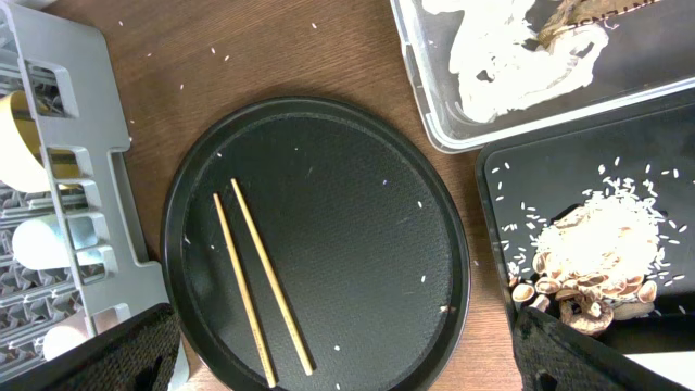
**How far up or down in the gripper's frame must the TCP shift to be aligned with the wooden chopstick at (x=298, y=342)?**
25.0 centimeters down

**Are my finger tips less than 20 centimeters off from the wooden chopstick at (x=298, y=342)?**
nope

